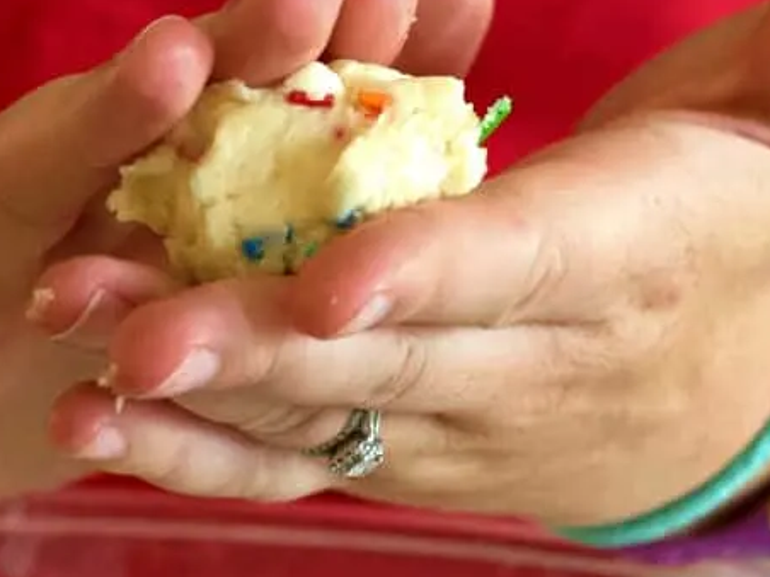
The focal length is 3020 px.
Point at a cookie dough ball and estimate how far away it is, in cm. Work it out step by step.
Position in the image: (298, 164)
Edges: (116, 215), (498, 109)
Size in the image = √((498 − 116)² + (215 − 109)²) = 396 px
Real size ≈ 5.2 cm
Distance from the camera = focal length × real size / size in the image = 3020 × 5.2 / 396 = 39.7 cm
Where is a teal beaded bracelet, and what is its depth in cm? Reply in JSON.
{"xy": [753, 450], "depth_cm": 46.8}
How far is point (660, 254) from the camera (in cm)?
41.0
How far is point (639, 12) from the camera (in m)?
0.551
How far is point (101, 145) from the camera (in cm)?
39.6
